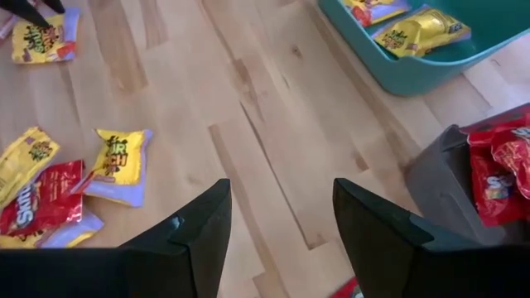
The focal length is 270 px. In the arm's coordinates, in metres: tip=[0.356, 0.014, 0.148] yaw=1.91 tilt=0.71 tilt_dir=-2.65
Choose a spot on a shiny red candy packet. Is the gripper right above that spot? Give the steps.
Shiny red candy packet: pixel (45, 207)
Going straight down, the gripper lands at: (296, 222)
Gap right in the image ≈ -0.228 m
Gap up in the image ≈ 0.011 m
Image right, in the arm's axes = (cos(yaw), sin(yaw)) = (cos(1.91), sin(1.91)) = (-0.333, 0.943)
Image up, in the arm's axes = (-sin(yaw), cos(yaw)) = (-0.943, -0.333)
Move = gap right × image right + gap up × image up = -0.228 × (-0.333, 0.943) + 0.011 × (-0.943, -0.333) = (0.066, -0.219) m
Target = tip + move = (0.356, 0.014) + (0.066, -0.219) = (0.422, -0.205) m
Length of the move = √(0.066² + (-0.219)²) = 0.229 m
Lined up (within 0.02 m)? 0.229 ≥ 0.02, so no
